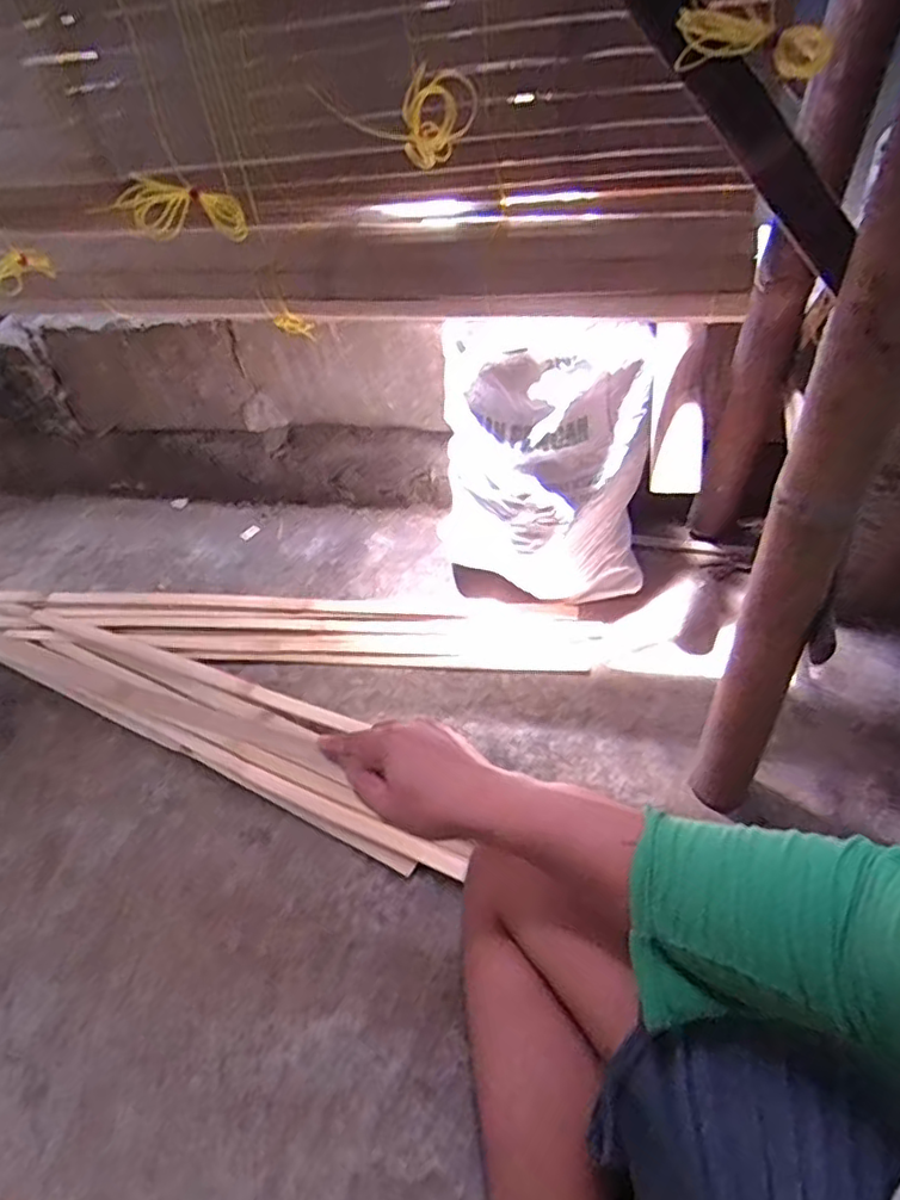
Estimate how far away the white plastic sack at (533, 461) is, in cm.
89.9
